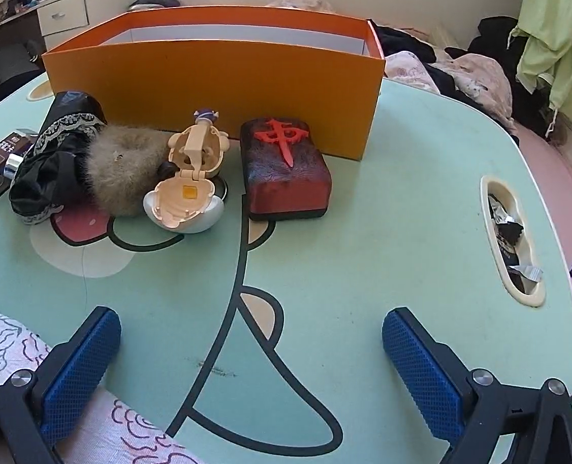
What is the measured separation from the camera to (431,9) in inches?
38.22

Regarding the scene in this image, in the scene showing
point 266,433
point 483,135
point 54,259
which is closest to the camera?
point 266,433

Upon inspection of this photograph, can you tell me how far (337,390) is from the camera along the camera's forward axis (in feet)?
0.333

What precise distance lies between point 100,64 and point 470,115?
13.14 inches

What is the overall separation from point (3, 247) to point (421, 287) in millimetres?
216

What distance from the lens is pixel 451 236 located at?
15.5cm

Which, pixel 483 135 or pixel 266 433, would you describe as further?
pixel 483 135

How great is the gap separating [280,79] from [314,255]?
94 millimetres

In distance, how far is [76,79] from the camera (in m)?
0.164

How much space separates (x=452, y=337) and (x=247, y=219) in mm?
109

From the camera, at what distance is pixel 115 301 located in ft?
0.377

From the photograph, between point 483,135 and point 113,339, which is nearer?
point 113,339

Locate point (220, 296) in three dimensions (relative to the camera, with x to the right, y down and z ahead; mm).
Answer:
(-26, 26, 123)

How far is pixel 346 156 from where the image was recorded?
0.623ft

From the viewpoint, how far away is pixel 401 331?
3.85 inches

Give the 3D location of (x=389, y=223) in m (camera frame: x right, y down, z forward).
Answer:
(0.053, -0.004, 0.156)

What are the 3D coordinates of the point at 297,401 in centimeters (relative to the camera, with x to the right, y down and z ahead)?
(0.5, 5.8, 9.8)

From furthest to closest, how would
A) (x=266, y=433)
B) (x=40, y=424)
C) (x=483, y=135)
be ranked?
1. (x=483, y=135)
2. (x=266, y=433)
3. (x=40, y=424)

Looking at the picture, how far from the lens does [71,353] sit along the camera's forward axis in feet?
0.232

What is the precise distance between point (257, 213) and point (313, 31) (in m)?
0.185

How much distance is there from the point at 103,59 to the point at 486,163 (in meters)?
0.288

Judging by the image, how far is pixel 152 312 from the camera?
0.375 ft

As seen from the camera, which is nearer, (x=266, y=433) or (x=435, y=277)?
(x=266, y=433)
